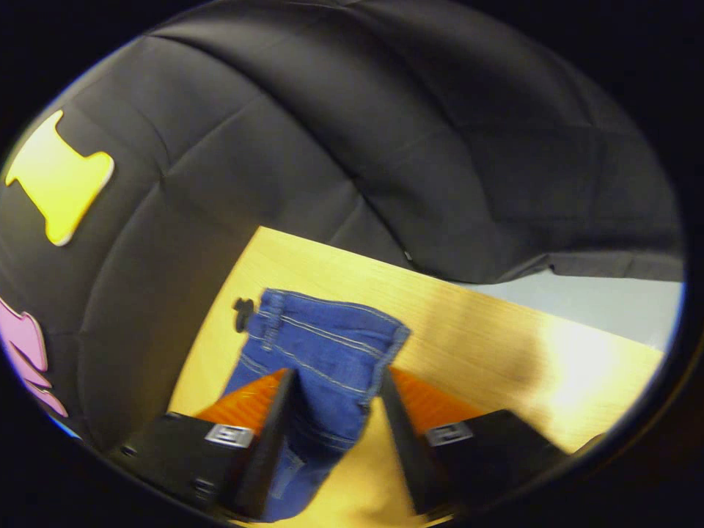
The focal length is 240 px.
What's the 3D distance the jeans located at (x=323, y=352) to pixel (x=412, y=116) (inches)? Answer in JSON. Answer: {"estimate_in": 15.9}
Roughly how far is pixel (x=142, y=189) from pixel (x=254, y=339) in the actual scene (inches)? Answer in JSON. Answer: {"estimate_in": 11.4}
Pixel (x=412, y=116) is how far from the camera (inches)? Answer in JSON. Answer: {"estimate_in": 12.3}
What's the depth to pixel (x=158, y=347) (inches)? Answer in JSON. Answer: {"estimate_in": 11.3}
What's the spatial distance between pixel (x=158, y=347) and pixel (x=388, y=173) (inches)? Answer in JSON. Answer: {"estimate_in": 23.1}
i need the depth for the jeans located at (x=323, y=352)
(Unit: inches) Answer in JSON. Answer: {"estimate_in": 5.3}
